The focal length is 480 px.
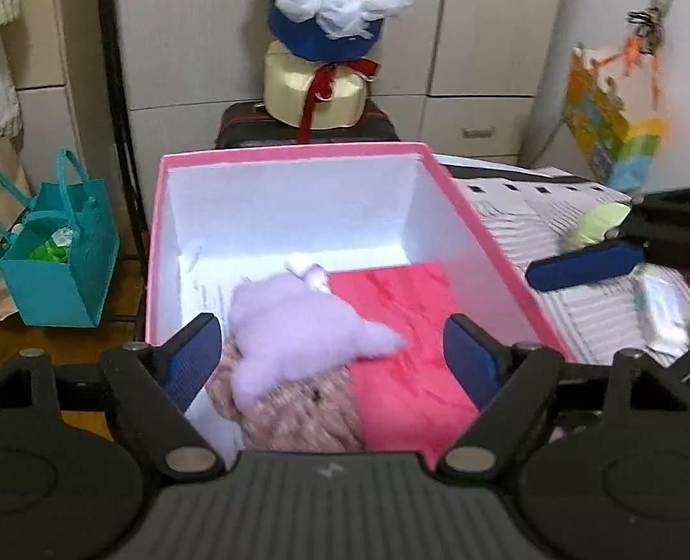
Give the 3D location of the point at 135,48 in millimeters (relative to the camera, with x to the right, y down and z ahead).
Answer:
(-429, -462, 818)

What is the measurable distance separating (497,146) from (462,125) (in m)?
0.155

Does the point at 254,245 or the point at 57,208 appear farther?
the point at 57,208

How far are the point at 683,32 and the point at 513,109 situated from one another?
573mm

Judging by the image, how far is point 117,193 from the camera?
47.56 inches

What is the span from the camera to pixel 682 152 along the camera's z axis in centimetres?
73.8

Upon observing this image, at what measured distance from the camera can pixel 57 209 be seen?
92.2 cm

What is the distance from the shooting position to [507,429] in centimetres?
7.2

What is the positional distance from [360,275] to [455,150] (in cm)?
100.9

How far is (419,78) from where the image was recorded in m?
1.054

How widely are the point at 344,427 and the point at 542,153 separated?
3.898ft

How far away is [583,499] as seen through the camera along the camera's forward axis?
2.03 inches

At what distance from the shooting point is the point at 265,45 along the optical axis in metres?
0.900

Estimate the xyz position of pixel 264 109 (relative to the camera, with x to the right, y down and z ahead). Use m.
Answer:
(-0.161, -0.337, 0.896)

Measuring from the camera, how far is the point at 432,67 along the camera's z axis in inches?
41.01

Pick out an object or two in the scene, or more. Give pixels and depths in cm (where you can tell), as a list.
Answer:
- pink box (291,153): 34.4 cm
- lilac plush toy (303,328): 27.4 cm
- red cloth (405,360): 31.6 cm
- green toy (600,223)

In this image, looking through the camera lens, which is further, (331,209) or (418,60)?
(418,60)

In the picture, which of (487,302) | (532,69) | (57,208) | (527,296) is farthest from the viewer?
(532,69)
